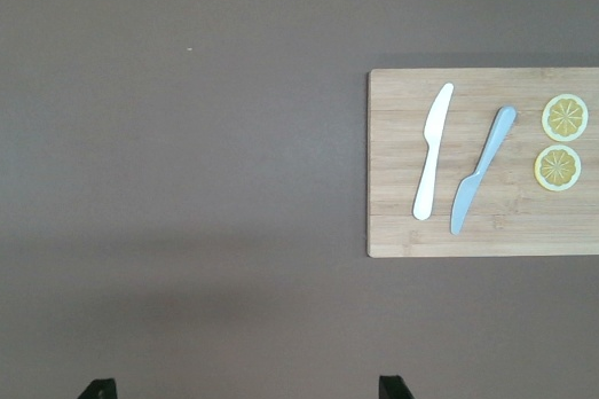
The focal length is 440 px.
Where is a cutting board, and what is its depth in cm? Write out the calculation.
Location: (518, 218)
Opposite edges: (499, 69), (499, 255)
Size in pixels = 255 - 69 = 186 px
Actual size ≈ 23.6 cm
Distance from the camera = focal length × actual size / size in pixels = 440 × 23.6 / 186 = 55.8 cm
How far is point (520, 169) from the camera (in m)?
0.56
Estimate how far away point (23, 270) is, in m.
0.59
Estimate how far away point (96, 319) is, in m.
0.60
